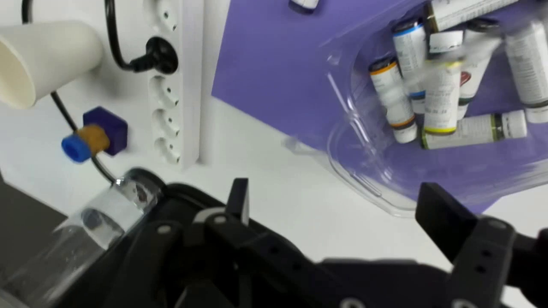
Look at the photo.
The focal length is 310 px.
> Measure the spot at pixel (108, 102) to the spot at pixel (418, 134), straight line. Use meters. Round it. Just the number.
0.42
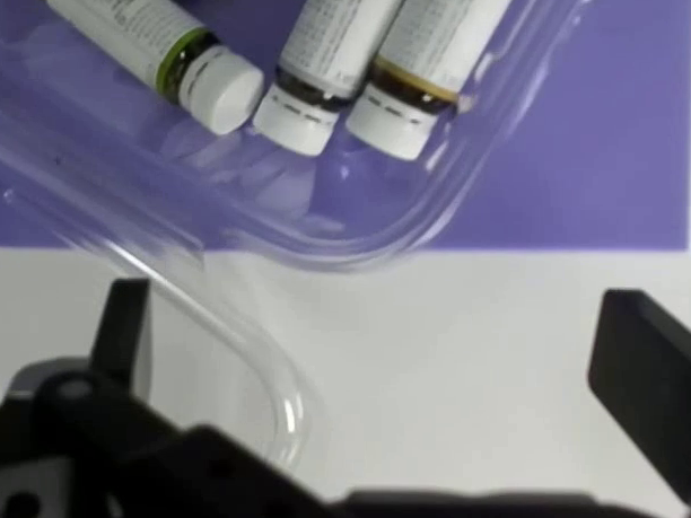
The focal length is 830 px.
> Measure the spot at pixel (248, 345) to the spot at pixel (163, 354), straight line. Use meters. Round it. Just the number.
0.03
